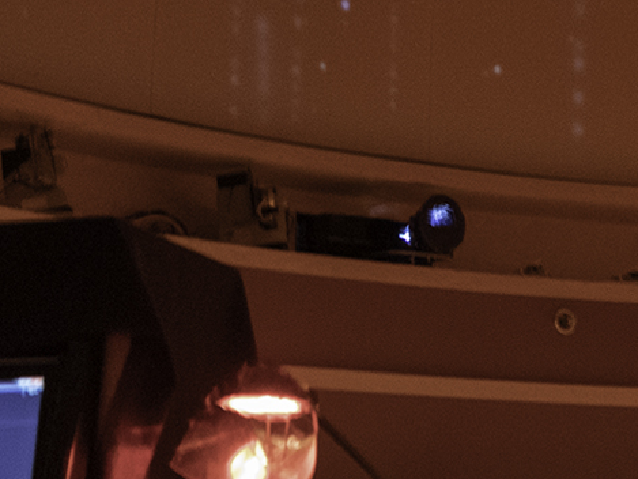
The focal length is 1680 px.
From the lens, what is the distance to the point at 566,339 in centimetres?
430

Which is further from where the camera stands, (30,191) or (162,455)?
(30,191)

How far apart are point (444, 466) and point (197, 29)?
1202 millimetres

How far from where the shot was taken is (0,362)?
3.93 feet

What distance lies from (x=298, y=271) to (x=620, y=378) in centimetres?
101

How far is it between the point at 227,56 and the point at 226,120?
152mm

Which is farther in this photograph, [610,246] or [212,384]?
[610,246]

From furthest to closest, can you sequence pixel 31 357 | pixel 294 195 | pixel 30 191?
1. pixel 294 195
2. pixel 30 191
3. pixel 31 357

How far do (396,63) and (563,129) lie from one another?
0.51 m

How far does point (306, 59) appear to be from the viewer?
402 centimetres

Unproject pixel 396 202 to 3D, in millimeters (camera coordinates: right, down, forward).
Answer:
(190, -93, 4145)

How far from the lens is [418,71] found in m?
4.15

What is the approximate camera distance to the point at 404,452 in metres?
4.03

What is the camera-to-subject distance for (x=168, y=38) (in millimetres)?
3848

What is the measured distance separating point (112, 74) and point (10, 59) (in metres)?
0.26

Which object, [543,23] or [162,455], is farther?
[543,23]

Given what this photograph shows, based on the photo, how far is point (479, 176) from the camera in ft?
13.8

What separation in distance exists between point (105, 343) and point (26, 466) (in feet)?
0.33

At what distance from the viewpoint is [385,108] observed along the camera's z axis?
13.6ft

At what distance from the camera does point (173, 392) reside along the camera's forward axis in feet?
4.04

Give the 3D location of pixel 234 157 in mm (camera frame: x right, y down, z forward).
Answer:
(-197, -191, 3889)

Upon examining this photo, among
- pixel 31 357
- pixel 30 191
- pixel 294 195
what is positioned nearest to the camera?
pixel 31 357

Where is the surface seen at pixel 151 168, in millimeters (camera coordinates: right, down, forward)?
(-396, -169, 3953)
